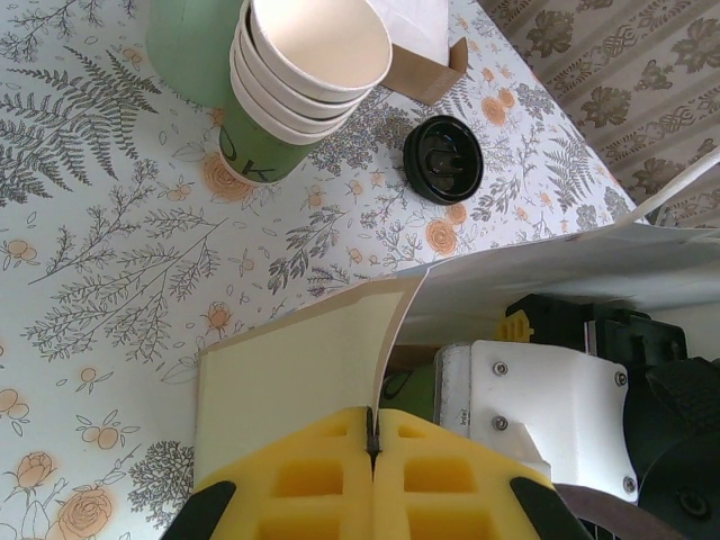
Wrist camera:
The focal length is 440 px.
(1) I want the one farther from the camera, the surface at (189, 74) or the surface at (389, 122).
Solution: Looks like the surface at (389, 122).
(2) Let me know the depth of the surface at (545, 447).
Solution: About 6.4 inches.
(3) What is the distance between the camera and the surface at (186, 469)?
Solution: It's about 11.6 inches away.
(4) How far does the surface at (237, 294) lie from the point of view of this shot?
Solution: It's roughly 13.5 inches from the lens.
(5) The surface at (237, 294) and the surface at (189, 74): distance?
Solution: ~6.9 inches
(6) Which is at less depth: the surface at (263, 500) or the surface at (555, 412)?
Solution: Should be the surface at (263, 500).
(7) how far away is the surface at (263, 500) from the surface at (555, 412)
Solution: Estimated: 5.5 inches.
